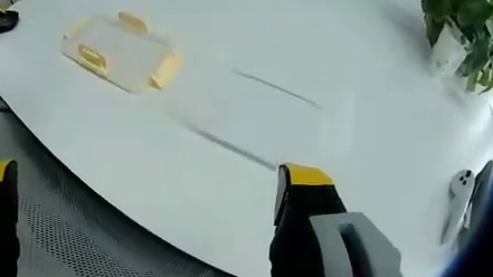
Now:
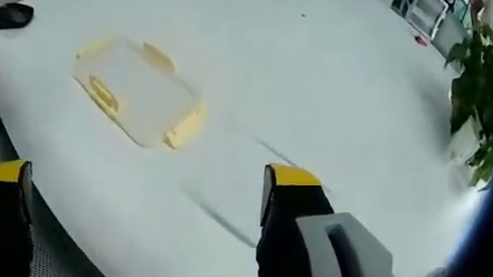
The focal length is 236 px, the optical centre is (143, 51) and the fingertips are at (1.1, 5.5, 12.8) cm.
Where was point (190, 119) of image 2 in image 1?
[167, 62]
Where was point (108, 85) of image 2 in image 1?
[95, 48]
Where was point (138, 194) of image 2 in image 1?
[135, 131]
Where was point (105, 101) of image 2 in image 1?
[94, 62]
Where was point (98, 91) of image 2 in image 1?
[87, 56]
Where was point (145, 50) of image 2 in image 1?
[121, 21]
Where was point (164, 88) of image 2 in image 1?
[142, 46]
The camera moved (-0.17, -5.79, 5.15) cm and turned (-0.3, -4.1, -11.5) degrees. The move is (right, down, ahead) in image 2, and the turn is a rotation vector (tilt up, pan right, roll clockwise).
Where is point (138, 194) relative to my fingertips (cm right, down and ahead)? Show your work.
Same point in image 1: (135, 131)
Lens distortion: too large to triangulate
Depth ≈ 20.8 cm
Right of the camera ≈ -0.6 cm
Down from the camera ≈ 14.6 cm
Offset = (right, down, depth) - fingertips = (-0.6, 14.6, 20.8) - (1.1, 5.5, 12.8) = (-1.7, 9.1, 8.0) cm
Between the fingers? no
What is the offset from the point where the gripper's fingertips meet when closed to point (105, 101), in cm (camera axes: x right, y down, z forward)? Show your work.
Same point in image 1: (94, 62)
Lens distortion: small
With the camera's turn undone = (94, 62) rotated by (0.3, 4.1, 11.5) degrees = (110, 52)
Disparity in y = 52 - 101 = -49 px
Pixels from centre = 52 - 51 = 1 px
Depth = (focal length · move down - pixels from centre · move ahead) / disparity = (236 · (-5.79) - 1 · 5.15) / (-49) = (-1366.44 - 5.15) / (-49) = -1371.59 / (-49) = 28.0 cm
Right of the camera ≈ -4.7 cm
Down from the camera ≈ 6.1 cm
Offset = (right, down, depth) - fingertips = (-4.7, 6.1, 28.0) - (1.1, 5.5, 12.8) = (-5.8, 0.6, 15.2) cm
Between the fingers? no
